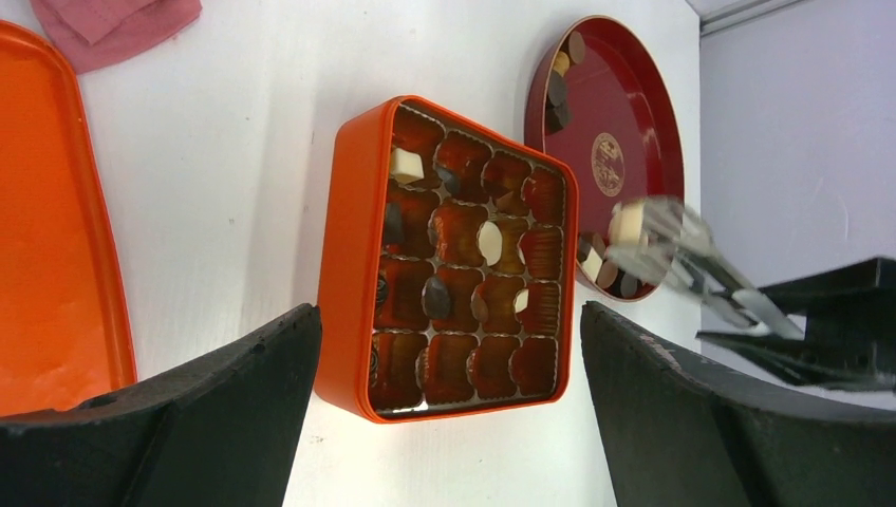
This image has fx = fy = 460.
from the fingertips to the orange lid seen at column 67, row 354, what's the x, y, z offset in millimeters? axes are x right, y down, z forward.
(-165, 24, 45)
